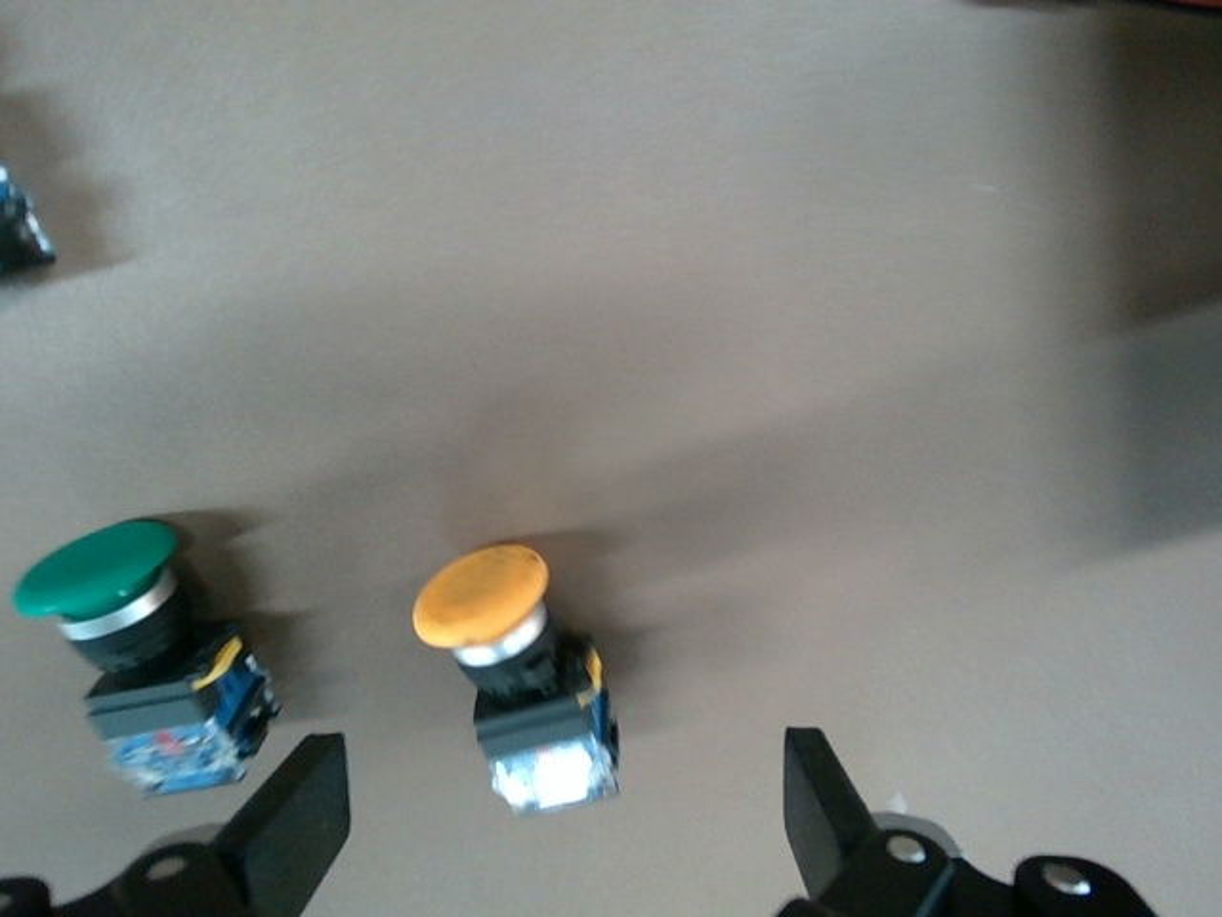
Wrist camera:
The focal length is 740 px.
Starting at the green button at [96, 574] in the picture, which horizontal direction leads toward the yellow-capped button at [489, 591], left or right?
right

If this photo were flipped vertically, which side of the green button at [96, 574] would the yellow-capped button at [489, 591] appear on, left or right?
right

